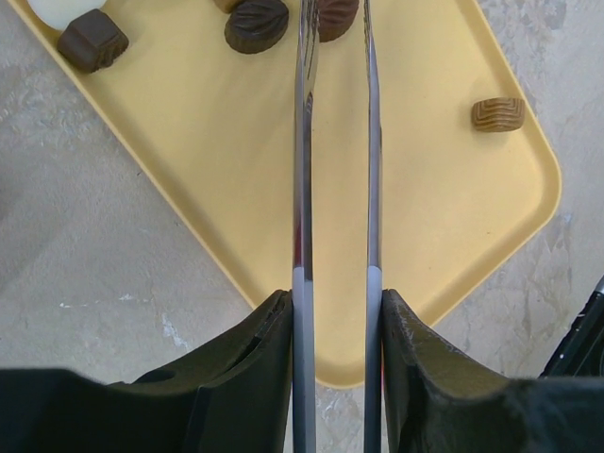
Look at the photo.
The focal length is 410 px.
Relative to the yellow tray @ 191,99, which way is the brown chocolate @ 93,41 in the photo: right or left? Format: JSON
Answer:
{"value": "left"}
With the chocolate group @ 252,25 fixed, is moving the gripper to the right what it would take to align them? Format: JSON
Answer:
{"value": false}
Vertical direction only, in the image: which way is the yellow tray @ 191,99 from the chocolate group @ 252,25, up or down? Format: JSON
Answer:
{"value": "down"}
